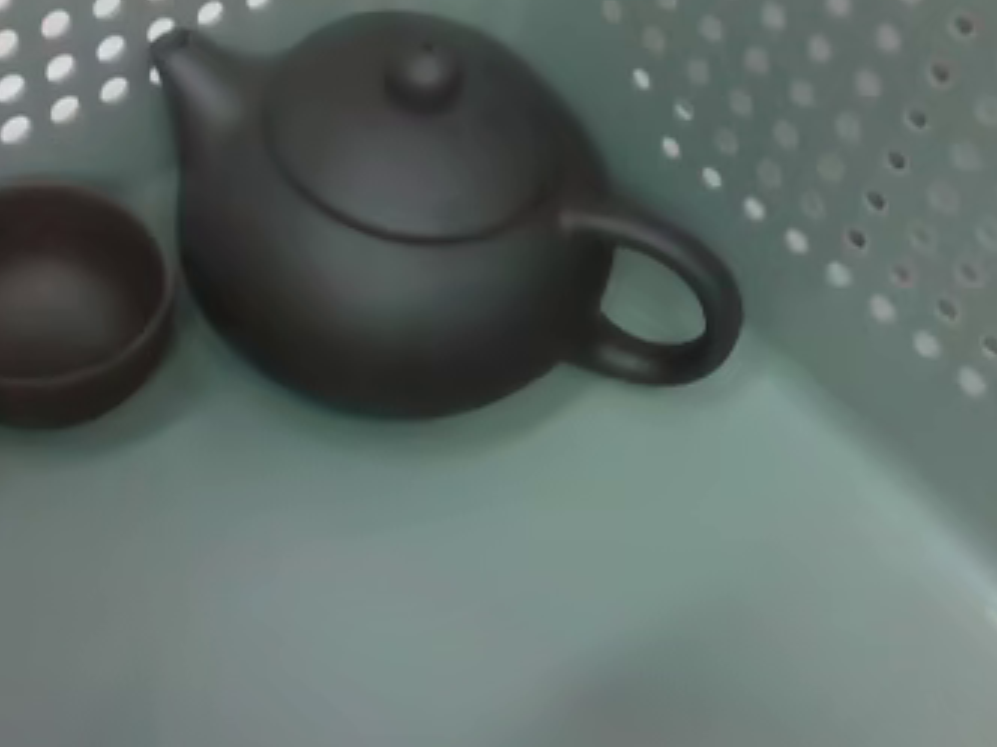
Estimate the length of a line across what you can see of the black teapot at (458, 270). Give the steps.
Physical size ~ 7.4 cm
Endpoints: (426, 20), (476, 406)
Apparent size = sqrt((476 - 426)**2 + (406 - 20)**2) = 389 px
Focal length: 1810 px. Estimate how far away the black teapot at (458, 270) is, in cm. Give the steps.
Distance from the camera = focal length * physical size / apparent size = 1810 * 7.4 / 389 = 34.4 cm
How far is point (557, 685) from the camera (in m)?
0.314
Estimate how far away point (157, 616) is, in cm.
31.3
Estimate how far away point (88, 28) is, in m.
0.330
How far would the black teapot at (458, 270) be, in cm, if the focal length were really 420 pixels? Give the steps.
Distance from the camera = focal length * physical size / apparent size = 420 * 7.4 / 389 = 8.0 cm
